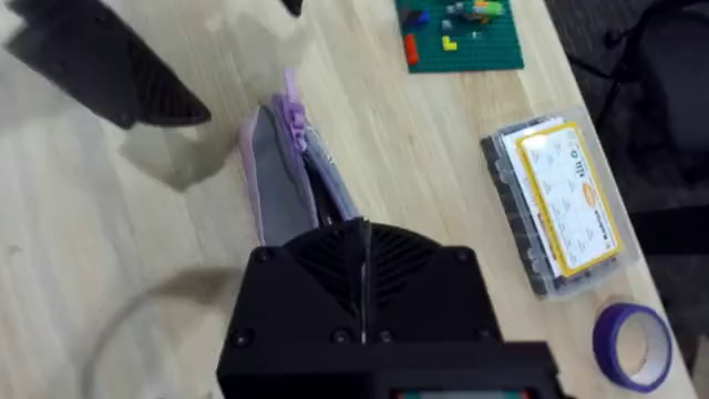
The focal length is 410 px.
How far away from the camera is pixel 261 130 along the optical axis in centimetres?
35.7

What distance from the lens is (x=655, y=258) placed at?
5.469ft

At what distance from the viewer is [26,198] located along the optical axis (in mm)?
330

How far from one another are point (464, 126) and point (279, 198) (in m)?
0.24

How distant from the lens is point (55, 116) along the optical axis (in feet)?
1.14

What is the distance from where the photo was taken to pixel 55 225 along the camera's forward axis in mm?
333

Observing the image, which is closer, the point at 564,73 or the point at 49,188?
the point at 49,188

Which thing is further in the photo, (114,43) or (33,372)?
(33,372)

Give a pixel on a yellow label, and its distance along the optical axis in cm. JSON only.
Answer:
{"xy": [559, 205], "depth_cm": 44.7}

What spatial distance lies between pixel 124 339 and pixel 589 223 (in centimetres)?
47.7

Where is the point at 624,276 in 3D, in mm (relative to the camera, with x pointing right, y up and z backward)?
(332, -104, -507)

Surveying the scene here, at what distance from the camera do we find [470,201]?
45.6 cm

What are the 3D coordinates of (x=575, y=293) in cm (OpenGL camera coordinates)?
(23.4, -10.8, -43.8)

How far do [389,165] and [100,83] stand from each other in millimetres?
287

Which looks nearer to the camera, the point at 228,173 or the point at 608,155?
the point at 228,173

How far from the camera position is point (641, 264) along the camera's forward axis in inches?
20.43

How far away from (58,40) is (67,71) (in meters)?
0.01

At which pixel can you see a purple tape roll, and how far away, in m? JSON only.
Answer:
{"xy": [634, 344], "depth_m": 0.493}

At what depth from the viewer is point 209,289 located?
0.36 metres
